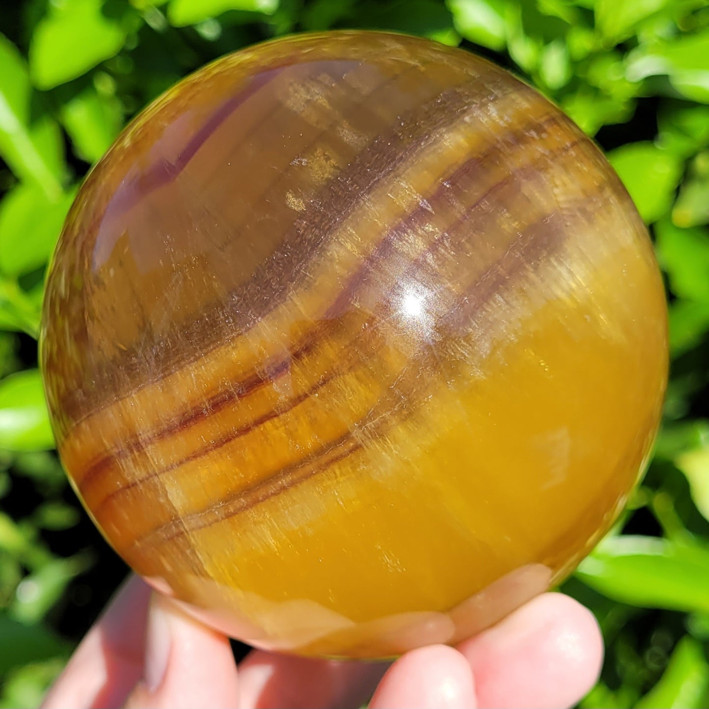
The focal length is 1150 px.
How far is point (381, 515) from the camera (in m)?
0.164
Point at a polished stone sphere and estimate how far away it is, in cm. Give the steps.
Location: (355, 342)
Edge pixels: (66, 232), (644, 457)
Span in the image = sqrt((644 - 66)^2 + (457 - 232)^2) = 620 px
True span ≈ 9.1 cm
Distance from the camera = focal length * true span / span in the image = 1150 * 9.1 / 620 = 16.9 cm
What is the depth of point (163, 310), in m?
0.165
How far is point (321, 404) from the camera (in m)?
0.161
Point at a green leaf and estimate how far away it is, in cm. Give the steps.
Location: (648, 176)
Edge pixels: (630, 143), (667, 212)
Span in the image = sqrt((667 - 630)^2 + (212 - 143)^2) = 78 px
True span ≈ 1.6 cm
Distance from the camera = focal length * true span / span in the image = 1150 * 1.6 / 78 = 23.6 cm
